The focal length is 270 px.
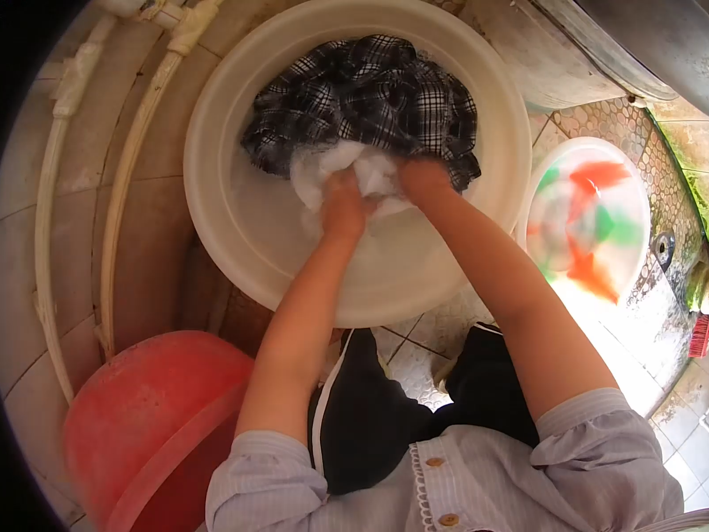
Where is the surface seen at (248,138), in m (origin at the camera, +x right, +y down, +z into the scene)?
(-0.181, -0.207, 0.391)

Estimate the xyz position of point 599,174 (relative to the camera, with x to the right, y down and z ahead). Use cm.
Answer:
(52.6, -21.8, 39.6)

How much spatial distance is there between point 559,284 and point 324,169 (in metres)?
0.570

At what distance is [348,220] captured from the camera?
40.4cm

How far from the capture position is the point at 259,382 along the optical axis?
23.1 cm

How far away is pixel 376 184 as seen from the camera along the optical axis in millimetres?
424

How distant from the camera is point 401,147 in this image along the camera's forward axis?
0.371 meters

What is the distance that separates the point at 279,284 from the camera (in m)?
0.406

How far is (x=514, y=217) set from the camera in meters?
0.312

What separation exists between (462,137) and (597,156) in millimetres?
329

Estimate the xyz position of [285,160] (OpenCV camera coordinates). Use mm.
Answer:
(-115, -166, 404)

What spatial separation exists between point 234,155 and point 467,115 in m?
0.366

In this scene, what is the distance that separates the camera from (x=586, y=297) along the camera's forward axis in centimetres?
49.1

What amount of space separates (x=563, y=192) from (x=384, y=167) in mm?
418

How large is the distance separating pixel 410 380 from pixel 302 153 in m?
0.568

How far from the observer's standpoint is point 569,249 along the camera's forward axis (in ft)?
1.620

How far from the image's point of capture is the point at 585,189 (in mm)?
443

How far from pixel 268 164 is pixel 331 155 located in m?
0.104
